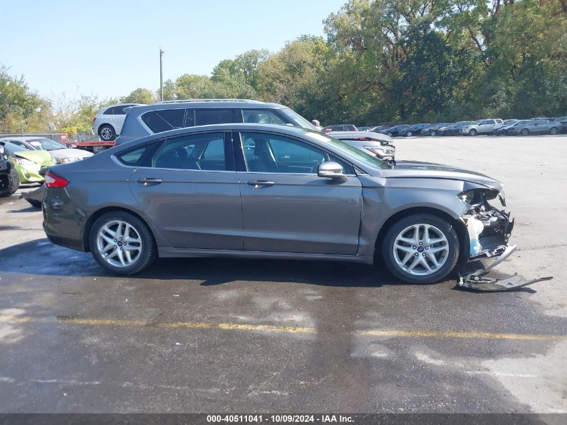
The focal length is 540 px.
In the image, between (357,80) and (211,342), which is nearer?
(211,342)

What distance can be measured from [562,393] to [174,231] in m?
3.91

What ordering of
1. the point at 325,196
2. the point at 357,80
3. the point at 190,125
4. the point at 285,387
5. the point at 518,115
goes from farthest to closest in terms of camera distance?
the point at 357,80 > the point at 518,115 > the point at 190,125 > the point at 325,196 > the point at 285,387

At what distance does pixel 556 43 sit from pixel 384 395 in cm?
5615

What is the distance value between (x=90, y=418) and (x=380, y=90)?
6715 centimetres

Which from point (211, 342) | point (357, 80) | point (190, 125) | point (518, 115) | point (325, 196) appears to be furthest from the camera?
point (357, 80)

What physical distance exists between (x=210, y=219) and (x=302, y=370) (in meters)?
2.41

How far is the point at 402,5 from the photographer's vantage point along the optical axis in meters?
60.4

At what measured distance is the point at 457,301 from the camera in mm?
5145

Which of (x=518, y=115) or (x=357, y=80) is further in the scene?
(x=357, y=80)

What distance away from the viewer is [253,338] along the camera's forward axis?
4.38m

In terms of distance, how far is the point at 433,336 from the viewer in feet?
14.4

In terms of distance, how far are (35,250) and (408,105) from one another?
6146 cm

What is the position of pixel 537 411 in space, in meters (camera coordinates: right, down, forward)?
(1.53, 1.20, 3.28)

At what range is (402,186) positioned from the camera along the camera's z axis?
5.51 metres

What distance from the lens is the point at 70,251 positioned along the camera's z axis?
7.26 m

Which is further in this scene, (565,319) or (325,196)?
(325,196)

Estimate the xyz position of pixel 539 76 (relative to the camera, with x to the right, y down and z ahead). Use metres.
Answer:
(25.37, -13.48, 53.88)

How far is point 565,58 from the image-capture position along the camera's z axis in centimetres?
5312

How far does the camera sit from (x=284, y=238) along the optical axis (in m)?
5.66

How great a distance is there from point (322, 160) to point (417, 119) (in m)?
62.0

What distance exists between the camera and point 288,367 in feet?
12.7

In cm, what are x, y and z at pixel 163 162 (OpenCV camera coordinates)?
(-132, -55, 600)
